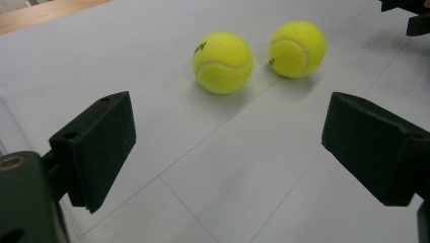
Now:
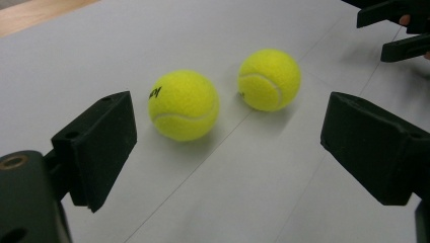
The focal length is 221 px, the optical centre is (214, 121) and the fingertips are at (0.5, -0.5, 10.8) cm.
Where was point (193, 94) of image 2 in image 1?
[233, 47]
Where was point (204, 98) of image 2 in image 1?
[242, 52]
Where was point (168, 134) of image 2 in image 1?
[209, 84]
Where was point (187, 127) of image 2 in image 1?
[226, 74]
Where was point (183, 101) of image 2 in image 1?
[225, 52]
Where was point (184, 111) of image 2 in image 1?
[225, 60]
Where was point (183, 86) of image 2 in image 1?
[225, 40]
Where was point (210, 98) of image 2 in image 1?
[247, 53]
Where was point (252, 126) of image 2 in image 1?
[278, 90]
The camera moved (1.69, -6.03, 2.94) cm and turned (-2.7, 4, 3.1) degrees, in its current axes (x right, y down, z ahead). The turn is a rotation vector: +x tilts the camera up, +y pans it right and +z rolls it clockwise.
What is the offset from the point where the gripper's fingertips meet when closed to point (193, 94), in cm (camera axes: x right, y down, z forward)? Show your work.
Match in image 1: (233, 47)
Lens distortion: small
Without the rotation = (233, 47) rotated by (2.7, -4, -3.1) degrees = (213, 35)
Disparity in y = 35 − 94 = -59 px
Pixels from centre = 35 − 121 = -86 px
Depth = (focal length × move down − pixels from centre × move ahead) / disparity = (221 × (-6.03) − (-86) × 2.94) / (-59) = (-1332.63 − (-252.84)) / (-59) = -1079.79 / (-59) = 18.3 cm
Right of the camera = (x − centre x) × depth / focal length = (193 − 214) × 18.3 / 221 = -1.7 cm
Down from the camera = (y − centre y) × depth / focal length = (94 − 121) × 18.3 / 221 = -2.2 cm
From the fingertips = (right, down, depth) − fingertips = (-1.7, -2.2, 18.3) − (0.5, -0.5, 10.8) = (-2.2, -1.7, 7.5) cm
Would closing now pinch that exact spot? no
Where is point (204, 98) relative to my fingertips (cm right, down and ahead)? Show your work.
Match in image 1: (242, 52)
Lens distortion: small
Without the rotation = (242, 52) rotated by (2.7, -4, -3.1) degrees = (223, 40)
Disparity in y = 40 − 98 = -58 px
Pixels from centre = 40 − 121 = -81 px
Depth = (focal length × move down − pixels from centre × move ahead) / disparity = (221 × (-6.03) − (-81) × 2.94) / (-58) = (-1332.63 − (-238.14)) / (-58) = -1094.49 / (-58) = 18.9 cm
Right of the camera = (x − centre x) × depth / focal length = (204 − 214) × 18.9 / 221 = -0.9 cm
Down from the camera = (y − centre y) × depth / focal length = (98 − 121) × 18.9 / 221 = -2.0 cm
From the fingertips = (right, down, depth) − fingertips = (-0.9, -2.0, 18.9) − (0.5, -0.5, 10.8) = (-1.4, -1.5, 8.1) cm
Would closing now pinch that exact spot? no
